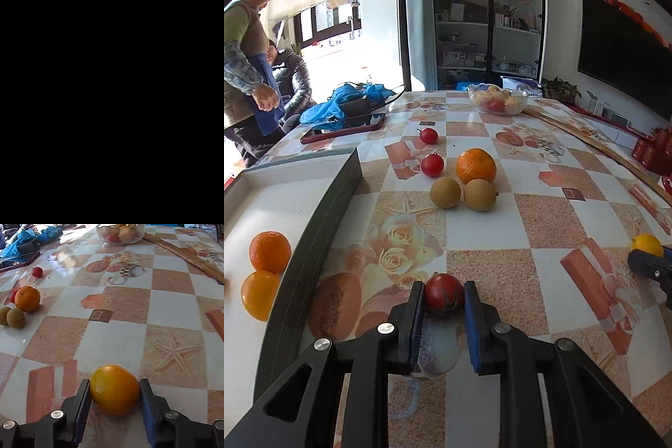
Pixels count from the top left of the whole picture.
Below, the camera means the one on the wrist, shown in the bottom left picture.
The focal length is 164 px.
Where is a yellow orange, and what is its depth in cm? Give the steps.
Position in the image: (114, 389)
Edges: (90, 390), (140, 390)
Size in the image = 140 − 90 = 50 px
Real size ≈ 3.3 cm
Distance from the camera = focal length × real size ÷ size in the image = 164 × 3.3 ÷ 50 = 10.8 cm
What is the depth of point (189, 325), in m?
0.163
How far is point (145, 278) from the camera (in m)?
0.226
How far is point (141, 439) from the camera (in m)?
0.102
